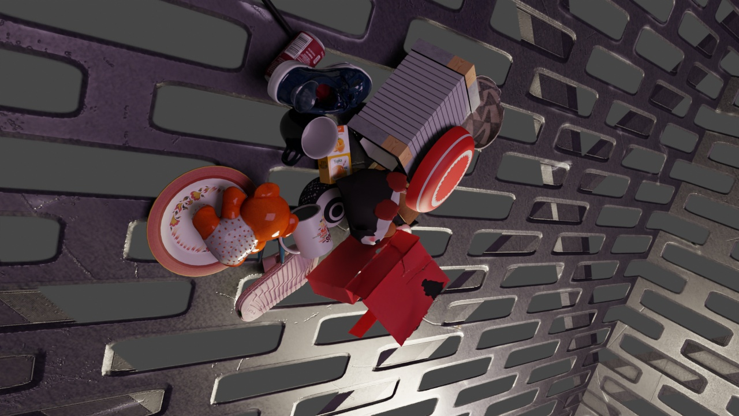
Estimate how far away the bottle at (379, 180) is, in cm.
120.7
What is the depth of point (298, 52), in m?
0.952
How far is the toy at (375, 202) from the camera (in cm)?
113.6
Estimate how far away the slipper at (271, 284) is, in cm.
115.2
